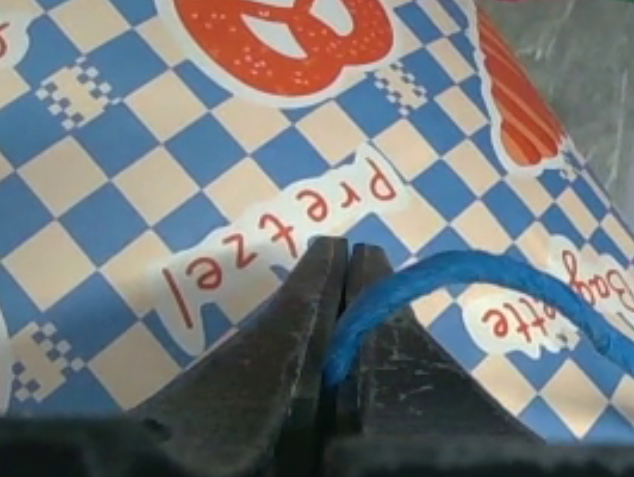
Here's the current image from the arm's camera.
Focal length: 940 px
pixel x=225, y=256 observed depth: 0.187 meters
real distance pixel x=108, y=344 to pixel x=251, y=89: 0.063 meters
pixel x=375, y=370 distance from lens: 0.095 meters
pixel x=375, y=370 → pixel x=375, y=332 length: 0.012 meters
pixel x=375, y=332 camera distance: 0.106 meters
pixel x=22, y=32 → pixel x=225, y=256 length: 0.064 meters
camera depth of pixel x=22, y=32: 0.196 meters
